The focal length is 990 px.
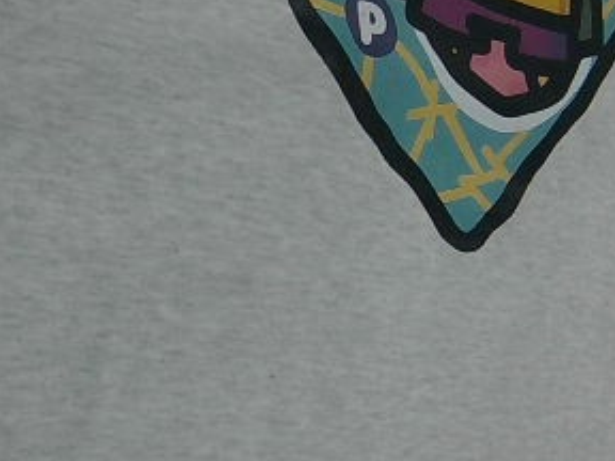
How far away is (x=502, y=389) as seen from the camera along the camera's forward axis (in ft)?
1.358

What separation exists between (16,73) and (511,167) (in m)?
0.212

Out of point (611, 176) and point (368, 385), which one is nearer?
point (368, 385)

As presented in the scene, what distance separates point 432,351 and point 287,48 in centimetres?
13.2

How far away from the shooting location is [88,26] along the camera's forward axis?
283 millimetres

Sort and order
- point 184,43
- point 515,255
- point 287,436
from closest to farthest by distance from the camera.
point 184,43, point 287,436, point 515,255

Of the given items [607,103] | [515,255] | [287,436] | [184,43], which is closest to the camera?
[184,43]

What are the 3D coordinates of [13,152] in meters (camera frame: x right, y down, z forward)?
(-0.083, -0.022, 0.274)

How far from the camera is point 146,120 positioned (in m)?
0.300

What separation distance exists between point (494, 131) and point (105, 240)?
174 millimetres

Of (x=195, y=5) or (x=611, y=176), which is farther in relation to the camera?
(x=611, y=176)

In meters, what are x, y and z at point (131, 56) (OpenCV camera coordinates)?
(-0.053, -0.052, 0.293)

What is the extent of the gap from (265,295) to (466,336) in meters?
0.100

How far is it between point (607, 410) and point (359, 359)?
5.94 inches

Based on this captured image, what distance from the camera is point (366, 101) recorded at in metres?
0.353

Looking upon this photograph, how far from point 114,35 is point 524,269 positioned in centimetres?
20.6

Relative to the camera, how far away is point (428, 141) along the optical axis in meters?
0.376

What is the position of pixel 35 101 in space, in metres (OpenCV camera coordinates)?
(-0.077, -0.036, 0.276)

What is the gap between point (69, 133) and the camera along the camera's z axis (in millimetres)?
284

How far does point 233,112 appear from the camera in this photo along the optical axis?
31.9cm

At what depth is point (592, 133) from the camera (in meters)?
0.436

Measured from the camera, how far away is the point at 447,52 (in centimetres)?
37.8
